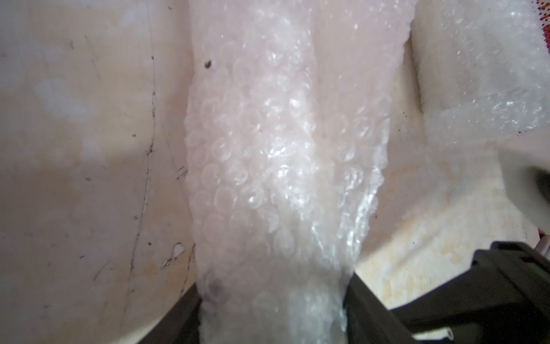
With respect to the fingers, the bubble wrap at x=482, y=58 is located on the right.
The distance from the camera to the bubble wrap at x=482, y=58 is 0.177 metres.
